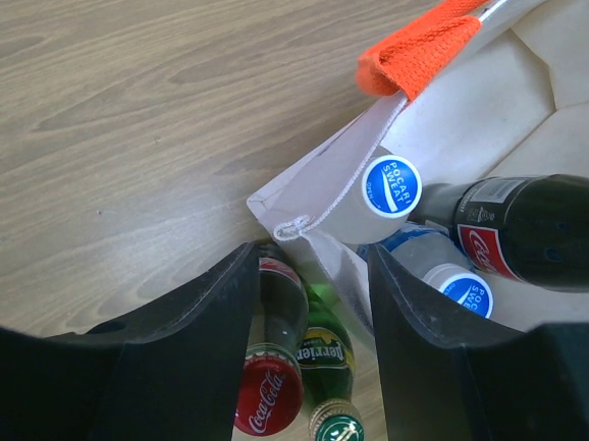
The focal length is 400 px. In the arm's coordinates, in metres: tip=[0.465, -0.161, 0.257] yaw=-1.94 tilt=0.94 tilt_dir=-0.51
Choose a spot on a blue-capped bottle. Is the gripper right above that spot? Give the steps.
Blue-capped bottle: pixel (379, 202)
Going straight down, the gripper lands at: (311, 251)
Offset right in the picture ≈ 0.034 m
Offset up in the picture ≈ 0.020 m
Picture right, in the arm's axes = (cos(yaw), sin(yaw)) = (cos(-1.94), sin(-1.94)) = (-0.361, -0.933)
Picture up, in the arm's axes = (-sin(yaw), cos(yaw)) = (0.933, -0.361)
Move = offset right × picture right + offset up × picture up = 0.034 × (-0.361, -0.933) + 0.020 × (0.933, -0.361) = (0.006, -0.039) m
New position = tip + move = (0.465, -0.161) + (0.006, -0.039) = (0.471, -0.200) m
Distance to move = √(0.006² + (-0.039)²) = 0.039 m
Lined up (within 0.02 m)? 0.039 ≥ 0.02, so no
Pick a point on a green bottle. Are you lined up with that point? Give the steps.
Green bottle: pixel (324, 354)
Going straight down, the gripper lands at: (311, 251)
Offset right in the picture ≈ 0.023 m
Offset up in the picture ≈ -0.075 m
Picture right, in the arm's axes = (cos(yaw), sin(yaw)) = (cos(-1.94), sin(-1.94)) = (-0.361, -0.933)
Picture up, in the arm's axes = (-sin(yaw), cos(yaw)) = (0.933, -0.361)
Move = offset right × picture right + offset up × picture up = 0.023 × (-0.361, -0.933) + (-0.075) × (0.933, -0.361) = (-0.078, 0.006) m
New position = tip + move = (0.465, -0.161) + (-0.078, 0.006) = (0.387, -0.155) m
Distance to move = √((-0.078)² + 0.006²) = 0.078 m
Lined up (within 0.02 m)? 0.078 ≥ 0.02, so no
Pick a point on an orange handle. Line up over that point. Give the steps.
Orange handle: pixel (404, 61)
Going straight down, the gripper lands at: (311, 251)
Offset right in the picture ≈ 0.027 m
Offset up in the picture ≈ 0.064 m
Picture right, in the arm's axes = (cos(yaw), sin(yaw)) = (cos(-1.94), sin(-1.94)) = (-0.361, -0.933)
Picture up, in the arm's axes = (-sin(yaw), cos(yaw)) = (0.933, -0.361)
Move = offset right × picture right + offset up × picture up = 0.027 × (-0.361, -0.933) + 0.064 × (0.933, -0.361) = (0.050, -0.048) m
New position = tip + move = (0.465, -0.161) + (0.050, -0.048) = (0.515, -0.209) m
Distance to move = √(0.050² + (-0.048)²) = 0.069 m
Lined up already (within 0.02 m)? 0.069 ≥ 0.02, so no
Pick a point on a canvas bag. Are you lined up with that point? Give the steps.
Canvas bag: pixel (533, 85)
Going straight down, the gripper lands at: (311, 251)
Offset right in the picture ≈ 0.269 m
Offset up in the picture ≈ 0.156 m
Picture right, in the arm's axes = (cos(yaw), sin(yaw)) = (cos(-1.94), sin(-1.94)) = (-0.361, -0.933)
Picture up, in the arm's axes = (-sin(yaw), cos(yaw)) = (0.933, -0.361)
Move = offset right × picture right + offset up × picture up = 0.269 × (-0.361, -0.933) + 0.156 × (0.933, -0.361) = (0.048, -0.307) m
New position = tip + move = (0.465, -0.161) + (0.048, -0.307) = (0.513, -0.468) m
Distance to move = √(0.048² + (-0.307)²) = 0.311 m
Lined up (within 0.02 m)? 0.311 ≥ 0.02, so no
